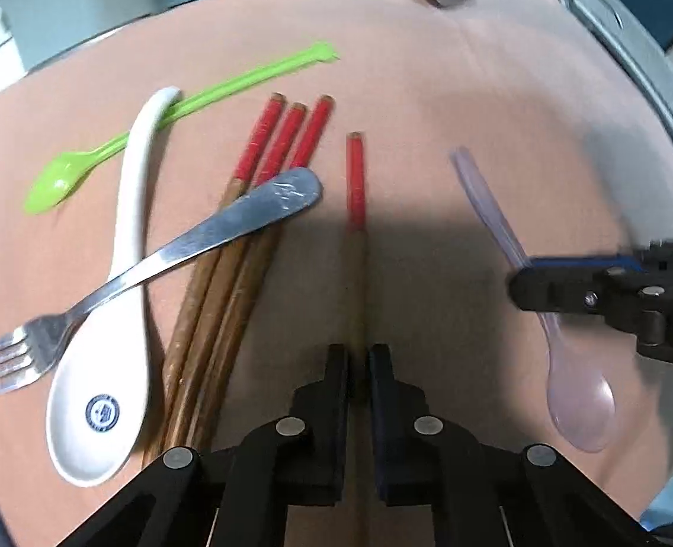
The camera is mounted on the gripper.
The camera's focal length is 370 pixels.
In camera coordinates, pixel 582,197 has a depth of 16.5 centimetres.
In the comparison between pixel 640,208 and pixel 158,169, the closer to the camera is pixel 158,169.
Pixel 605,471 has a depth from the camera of 12.6 centimetres.
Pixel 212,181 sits 14.0 centimetres from the camera.
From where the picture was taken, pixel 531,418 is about 13.1 centimetres away.
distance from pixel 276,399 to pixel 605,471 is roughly 16.5 centimetres
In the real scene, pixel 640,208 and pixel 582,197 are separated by 5.9 centimetres, point to point.
